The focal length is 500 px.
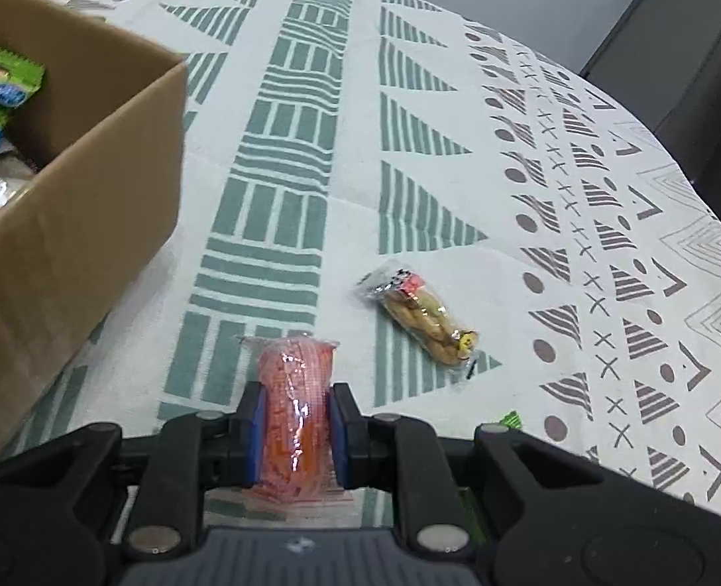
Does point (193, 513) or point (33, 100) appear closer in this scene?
point (193, 513)

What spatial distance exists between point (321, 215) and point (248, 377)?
0.325 feet

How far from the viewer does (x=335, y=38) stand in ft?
1.204

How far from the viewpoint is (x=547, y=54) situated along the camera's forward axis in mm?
1400

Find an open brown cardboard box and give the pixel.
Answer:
(54,258)

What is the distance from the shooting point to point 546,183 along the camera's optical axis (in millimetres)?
359

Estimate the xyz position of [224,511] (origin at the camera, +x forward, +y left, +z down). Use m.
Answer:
(0.145, 0.042, 0.072)

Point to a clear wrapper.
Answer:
(293, 404)

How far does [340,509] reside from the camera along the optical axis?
0.164 meters

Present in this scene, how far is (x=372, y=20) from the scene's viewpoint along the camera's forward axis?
0.408 m

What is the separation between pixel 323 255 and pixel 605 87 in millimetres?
1460

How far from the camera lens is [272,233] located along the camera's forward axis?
0.233m

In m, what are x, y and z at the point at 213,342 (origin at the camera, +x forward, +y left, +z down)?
(0.191, 0.059, 0.020)

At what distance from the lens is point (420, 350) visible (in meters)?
0.229

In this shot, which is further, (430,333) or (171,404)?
(430,333)

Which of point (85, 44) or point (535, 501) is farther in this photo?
point (85, 44)

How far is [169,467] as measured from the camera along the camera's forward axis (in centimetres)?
7.6

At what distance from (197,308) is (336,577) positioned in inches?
6.28

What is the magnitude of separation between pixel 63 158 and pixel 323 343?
9.4 centimetres
